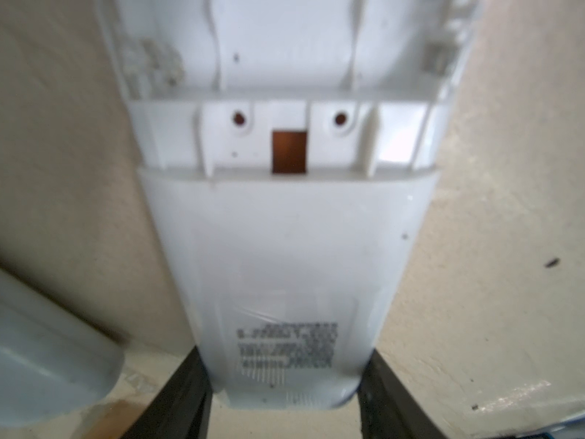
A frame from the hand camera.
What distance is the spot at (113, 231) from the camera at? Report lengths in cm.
Approx. 6.3cm
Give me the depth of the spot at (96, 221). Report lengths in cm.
Approx. 6.1cm
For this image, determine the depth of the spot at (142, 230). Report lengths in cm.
Approx. 6.4cm
